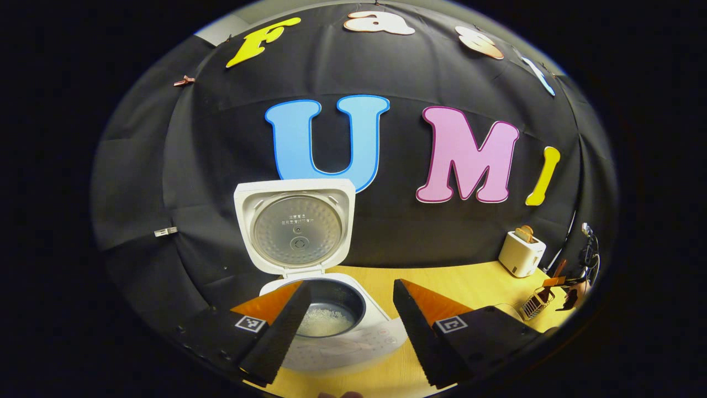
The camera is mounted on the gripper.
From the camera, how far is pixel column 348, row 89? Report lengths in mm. 369 mm
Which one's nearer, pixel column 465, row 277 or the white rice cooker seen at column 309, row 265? The white rice cooker seen at column 309, row 265
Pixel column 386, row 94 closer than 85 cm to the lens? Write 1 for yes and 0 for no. 1
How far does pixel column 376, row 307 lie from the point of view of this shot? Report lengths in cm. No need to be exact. 30 cm
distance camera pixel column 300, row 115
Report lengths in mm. 398 mm
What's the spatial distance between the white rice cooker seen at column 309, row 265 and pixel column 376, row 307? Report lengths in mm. 195 mm
